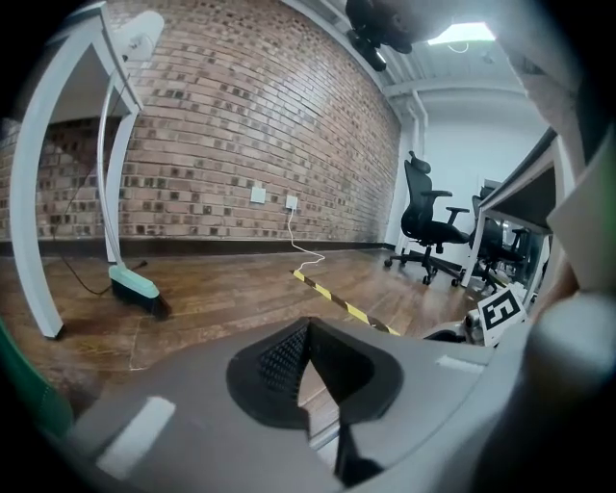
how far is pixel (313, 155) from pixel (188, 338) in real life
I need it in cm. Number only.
124.9
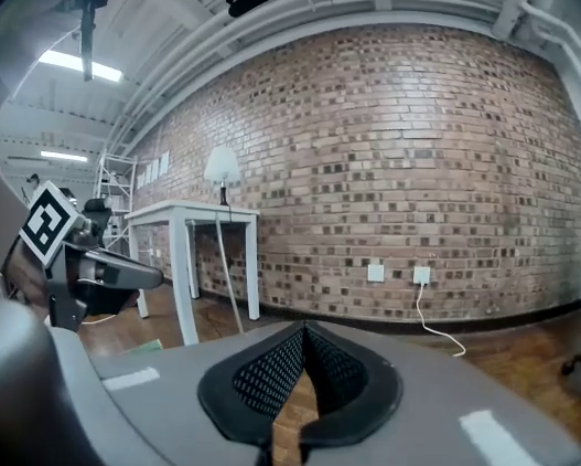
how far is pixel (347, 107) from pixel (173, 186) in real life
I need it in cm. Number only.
181.0
